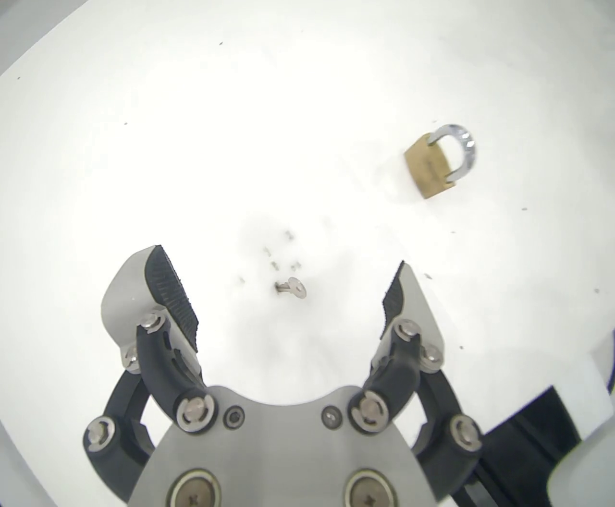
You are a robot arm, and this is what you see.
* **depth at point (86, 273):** 21 centimetres.
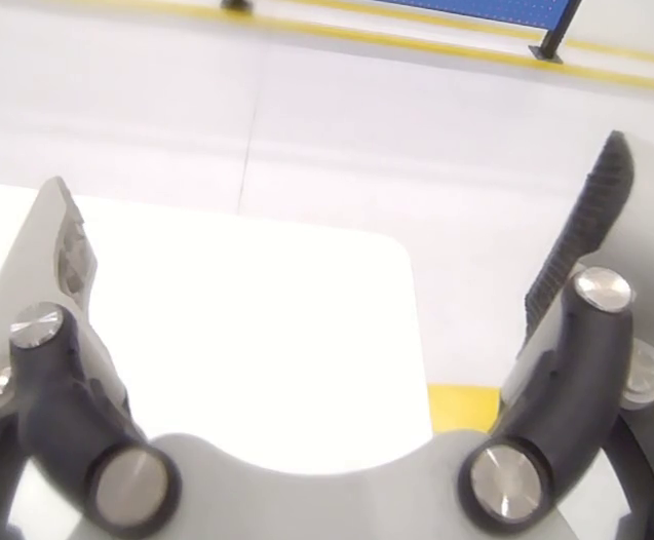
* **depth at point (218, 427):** 37 centimetres.
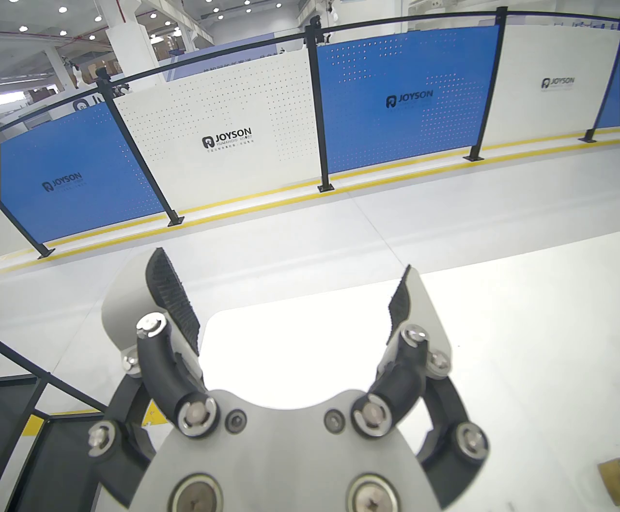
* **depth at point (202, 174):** 190 centimetres.
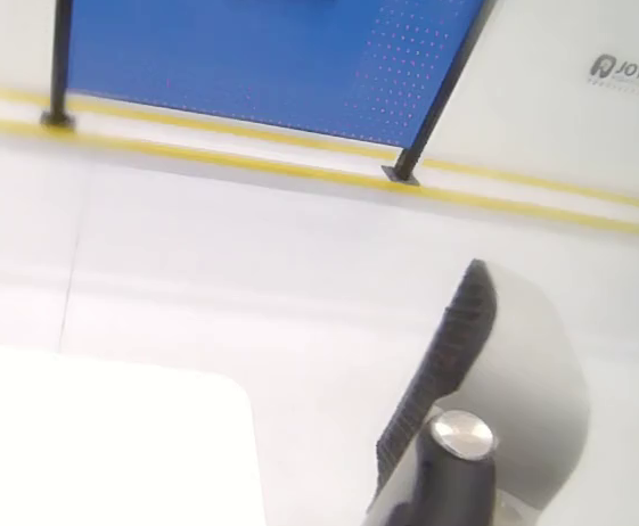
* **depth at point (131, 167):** 183 centimetres.
